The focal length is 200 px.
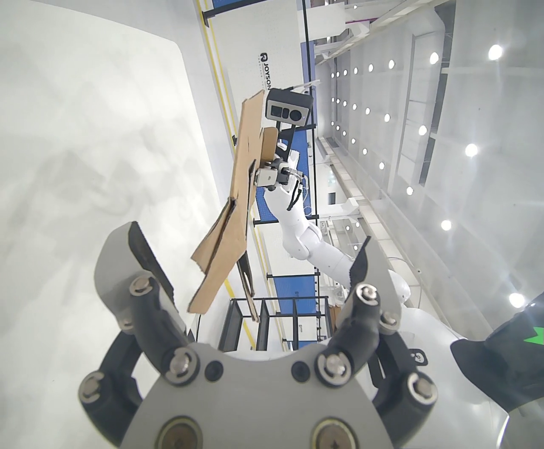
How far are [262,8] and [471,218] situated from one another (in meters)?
4.374

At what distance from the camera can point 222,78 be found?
2.536 m

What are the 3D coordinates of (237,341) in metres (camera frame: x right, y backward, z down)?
(-0.239, -2.140, 1.202)

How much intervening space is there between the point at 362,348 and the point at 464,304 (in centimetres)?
524.4

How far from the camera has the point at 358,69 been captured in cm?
561.1

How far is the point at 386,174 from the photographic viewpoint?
5.359 m

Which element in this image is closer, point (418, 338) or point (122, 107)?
point (122, 107)

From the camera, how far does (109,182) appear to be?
0.292 metres

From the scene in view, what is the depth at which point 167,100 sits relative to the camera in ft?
1.456

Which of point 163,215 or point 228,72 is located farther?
point 228,72

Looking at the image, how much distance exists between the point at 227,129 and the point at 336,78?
17.742 ft

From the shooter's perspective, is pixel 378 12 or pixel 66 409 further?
pixel 378 12

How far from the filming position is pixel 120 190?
31.1cm

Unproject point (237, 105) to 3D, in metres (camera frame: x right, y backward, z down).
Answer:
(-0.301, -2.693, -1.645)

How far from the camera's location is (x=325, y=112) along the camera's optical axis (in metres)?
6.684

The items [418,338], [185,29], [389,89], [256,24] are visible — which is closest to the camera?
[418,338]

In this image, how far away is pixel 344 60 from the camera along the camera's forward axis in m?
5.825

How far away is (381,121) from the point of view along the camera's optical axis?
5.125 metres

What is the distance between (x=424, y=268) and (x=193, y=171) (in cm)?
553.1

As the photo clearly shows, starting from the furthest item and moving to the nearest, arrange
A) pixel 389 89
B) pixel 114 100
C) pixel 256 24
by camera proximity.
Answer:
pixel 389 89 > pixel 256 24 > pixel 114 100

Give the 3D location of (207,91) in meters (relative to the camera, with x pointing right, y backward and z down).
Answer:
(-0.585, -2.229, -1.531)

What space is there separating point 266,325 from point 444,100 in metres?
4.741

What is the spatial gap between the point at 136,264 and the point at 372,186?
6893 millimetres
